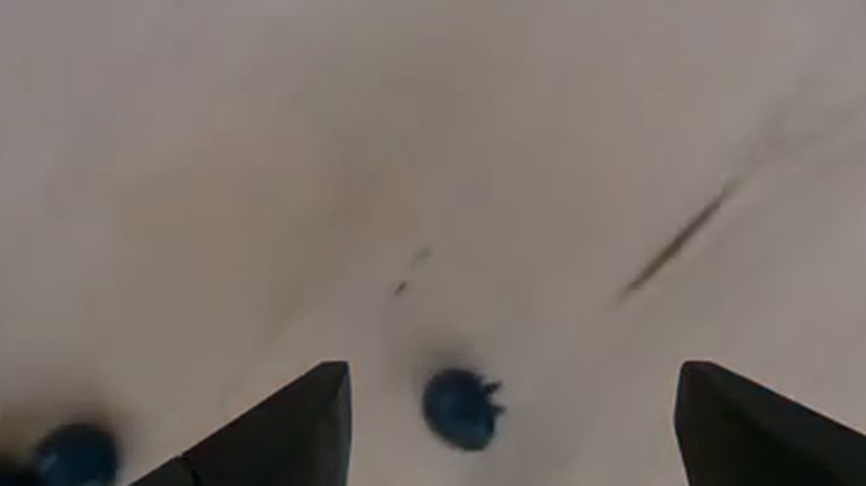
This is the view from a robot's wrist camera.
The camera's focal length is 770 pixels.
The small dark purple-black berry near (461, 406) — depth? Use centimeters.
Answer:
16.3 cm
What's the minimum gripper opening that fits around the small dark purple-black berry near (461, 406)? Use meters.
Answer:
0.018 m
